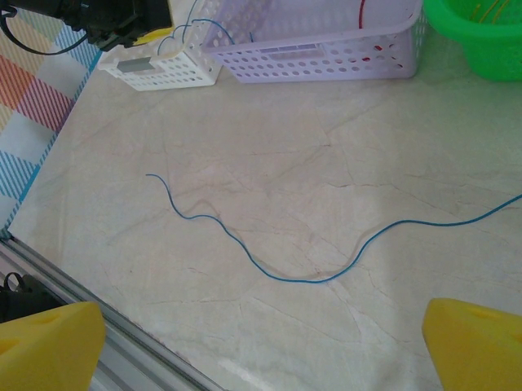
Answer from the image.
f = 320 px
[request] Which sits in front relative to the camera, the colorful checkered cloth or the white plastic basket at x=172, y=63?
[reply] the white plastic basket
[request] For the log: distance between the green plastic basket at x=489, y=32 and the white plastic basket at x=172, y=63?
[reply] approximately 36.0 centimeters
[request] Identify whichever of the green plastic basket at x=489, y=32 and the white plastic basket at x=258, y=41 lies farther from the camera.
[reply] the white plastic basket
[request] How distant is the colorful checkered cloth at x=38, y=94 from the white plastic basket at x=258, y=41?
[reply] approximately 53.8 centimeters
